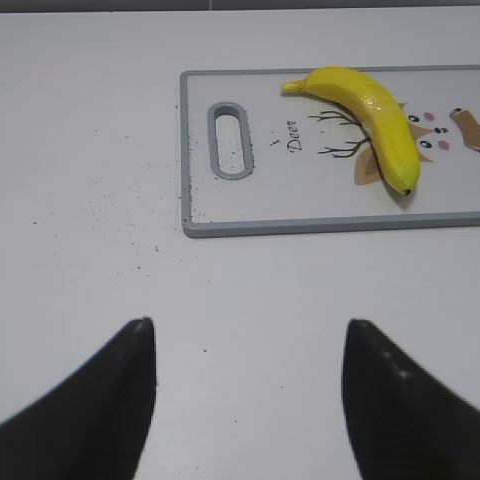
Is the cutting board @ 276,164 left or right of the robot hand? Right, I think.
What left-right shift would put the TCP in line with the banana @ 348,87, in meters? Roughly 0.103 m right for the banana @ 348,87.
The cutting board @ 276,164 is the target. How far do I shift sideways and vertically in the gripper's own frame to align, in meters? It's 0.030 m right and 0.035 m down in the gripper's frame.
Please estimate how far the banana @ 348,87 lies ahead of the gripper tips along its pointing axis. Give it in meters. The banana @ 348,87: 0.405 m.
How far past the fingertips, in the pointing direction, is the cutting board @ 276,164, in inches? 13.9 in more.
